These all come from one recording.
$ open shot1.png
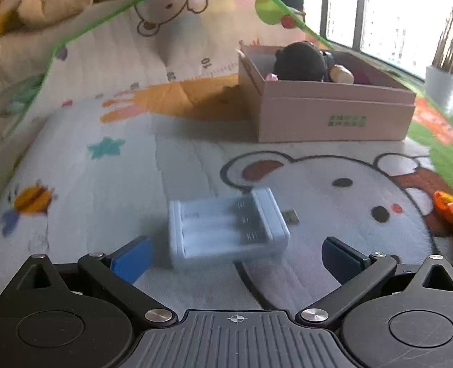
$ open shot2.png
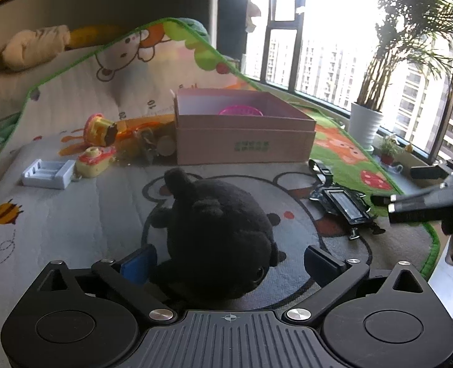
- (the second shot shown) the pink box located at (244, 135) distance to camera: 30.2 centimetres
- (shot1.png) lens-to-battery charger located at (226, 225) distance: 18.1 centimetres
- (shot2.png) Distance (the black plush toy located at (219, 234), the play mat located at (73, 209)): 18.8 centimetres
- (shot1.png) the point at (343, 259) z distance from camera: 11.2 centimetres
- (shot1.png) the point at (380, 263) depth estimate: 8.1 centimetres
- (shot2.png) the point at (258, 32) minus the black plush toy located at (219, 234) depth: 300.8 centimetres
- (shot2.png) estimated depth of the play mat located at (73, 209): 21.4 centimetres
